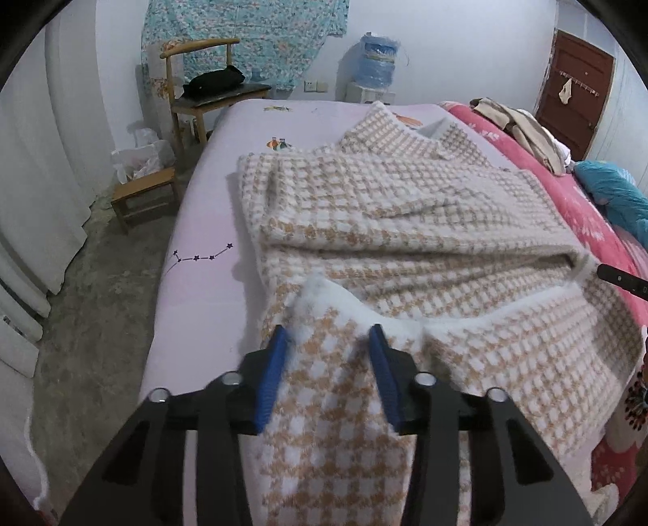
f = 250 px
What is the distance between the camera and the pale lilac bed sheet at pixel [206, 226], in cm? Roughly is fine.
19 centimetres
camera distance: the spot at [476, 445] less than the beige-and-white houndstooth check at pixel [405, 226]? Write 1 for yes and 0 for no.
1
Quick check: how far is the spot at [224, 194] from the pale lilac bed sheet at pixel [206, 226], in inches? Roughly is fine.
2 inches
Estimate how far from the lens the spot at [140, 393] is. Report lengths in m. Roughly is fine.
0.12 metres
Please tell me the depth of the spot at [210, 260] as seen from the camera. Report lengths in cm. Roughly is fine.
17 centimetres
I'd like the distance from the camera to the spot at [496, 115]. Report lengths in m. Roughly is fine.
0.44 metres
